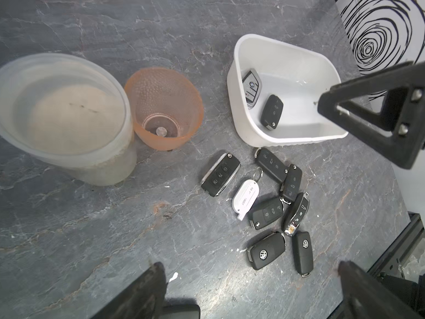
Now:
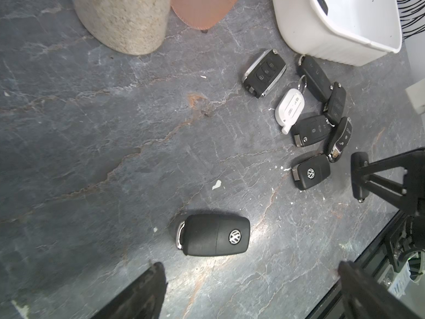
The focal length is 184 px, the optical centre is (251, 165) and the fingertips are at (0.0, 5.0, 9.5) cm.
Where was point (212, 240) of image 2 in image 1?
out of view
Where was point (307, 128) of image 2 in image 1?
[259, 214]
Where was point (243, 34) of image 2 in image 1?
[205, 143]
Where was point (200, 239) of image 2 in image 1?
out of view
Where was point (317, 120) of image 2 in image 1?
[270, 205]
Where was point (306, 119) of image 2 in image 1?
[261, 203]
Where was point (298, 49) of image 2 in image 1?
[254, 145]
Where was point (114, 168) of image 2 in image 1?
[86, 278]
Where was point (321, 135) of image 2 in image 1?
[275, 216]
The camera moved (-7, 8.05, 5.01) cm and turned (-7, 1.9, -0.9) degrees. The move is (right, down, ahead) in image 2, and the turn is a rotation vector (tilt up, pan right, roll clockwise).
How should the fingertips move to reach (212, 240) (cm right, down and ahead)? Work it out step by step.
Same point in image 1: out of view, so can't triangulate
Estimated depth ≈ 16.2 cm
Right of the camera ≈ -3.5 cm
Down from the camera ≈ 6.2 cm
Offset = (right, down, depth) - fingertips = (-3.5, 6.2, 16.2) - (0.0, 5.0, 9.5) = (-3.5, 1.2, 6.7) cm
Between the fingers? no
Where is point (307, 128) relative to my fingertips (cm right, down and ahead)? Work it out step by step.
Same point in image 1: (259, 214)
Lens distortion: small, but non-square pixels can throw off triangulation
Estimated depth ≈ 23.9 cm
Right of the camera ≈ 7.2 cm
Down from the camera ≈ -4.5 cm
Offset = (right, down, depth) - fingertips = (7.2, -4.5, 23.9) - (0.0, 5.0, 9.5) = (7.2, -9.5, 14.4) cm
Between the fingers? no
